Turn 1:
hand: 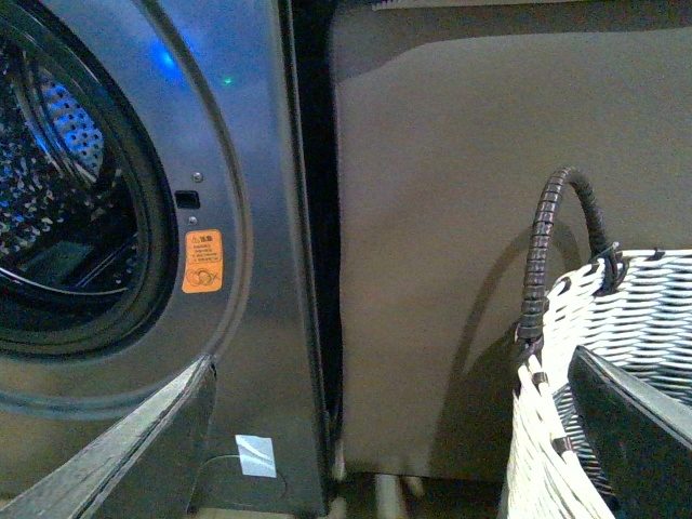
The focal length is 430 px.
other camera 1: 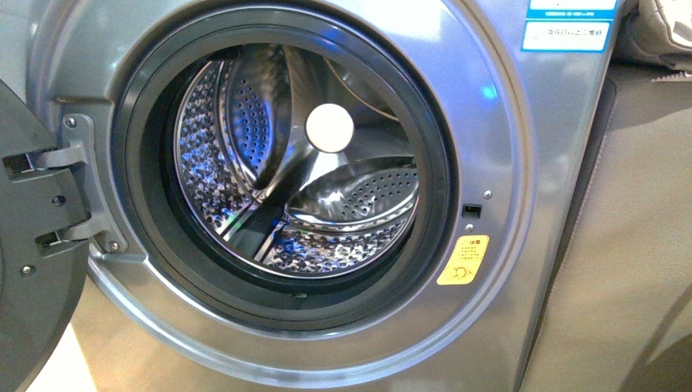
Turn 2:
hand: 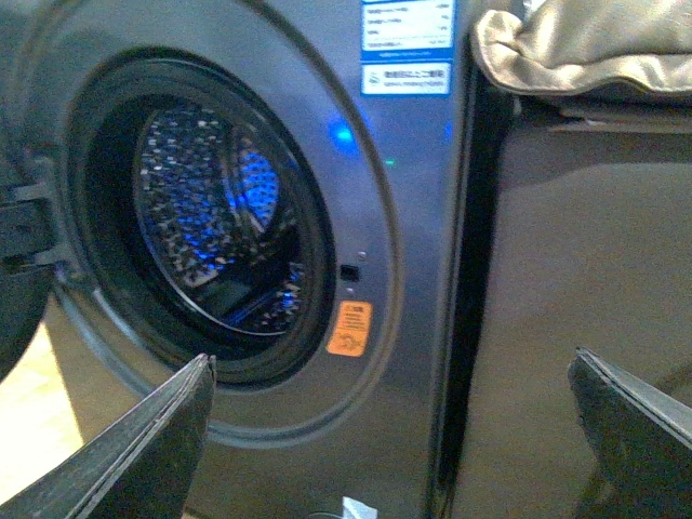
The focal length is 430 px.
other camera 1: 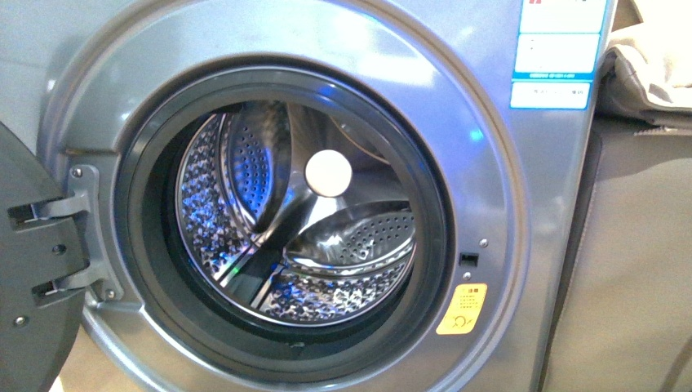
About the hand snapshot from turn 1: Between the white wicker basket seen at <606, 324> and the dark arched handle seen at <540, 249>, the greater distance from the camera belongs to the white wicker basket.
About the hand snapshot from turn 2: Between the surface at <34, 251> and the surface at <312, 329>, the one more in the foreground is the surface at <312, 329>.
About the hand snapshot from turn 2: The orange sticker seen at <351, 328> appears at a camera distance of 41cm.
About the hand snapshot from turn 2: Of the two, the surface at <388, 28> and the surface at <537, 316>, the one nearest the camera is the surface at <388, 28>.
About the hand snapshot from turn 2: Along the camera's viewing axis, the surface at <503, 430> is 40cm out.
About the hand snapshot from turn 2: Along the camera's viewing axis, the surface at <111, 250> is 57cm out.
